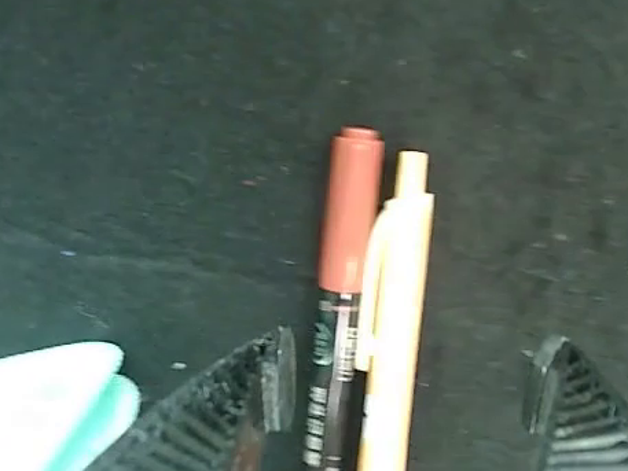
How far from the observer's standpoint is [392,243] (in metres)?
0.164

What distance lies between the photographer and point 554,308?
0.167 metres

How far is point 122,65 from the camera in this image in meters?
0.179

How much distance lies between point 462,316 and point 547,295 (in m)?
0.024

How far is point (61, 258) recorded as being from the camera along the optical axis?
0.191 m

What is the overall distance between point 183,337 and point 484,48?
0.387 feet

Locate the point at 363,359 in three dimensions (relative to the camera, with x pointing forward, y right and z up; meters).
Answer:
(0.172, 0.014, -0.035)

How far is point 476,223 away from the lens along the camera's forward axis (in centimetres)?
16.8

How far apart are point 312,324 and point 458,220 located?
0.051 m

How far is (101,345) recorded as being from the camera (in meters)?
0.192

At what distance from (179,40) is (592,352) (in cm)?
14.2

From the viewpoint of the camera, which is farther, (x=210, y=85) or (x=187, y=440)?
(x=210, y=85)

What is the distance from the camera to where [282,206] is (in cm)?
17.6

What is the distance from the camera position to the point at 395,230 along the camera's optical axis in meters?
0.163

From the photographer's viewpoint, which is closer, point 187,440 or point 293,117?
point 187,440

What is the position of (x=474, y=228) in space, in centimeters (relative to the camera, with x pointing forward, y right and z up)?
(16.8, 4.4, 0.2)

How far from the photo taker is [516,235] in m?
0.166

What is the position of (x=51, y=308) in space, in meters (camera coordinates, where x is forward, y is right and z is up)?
(0.194, -0.081, -0.023)
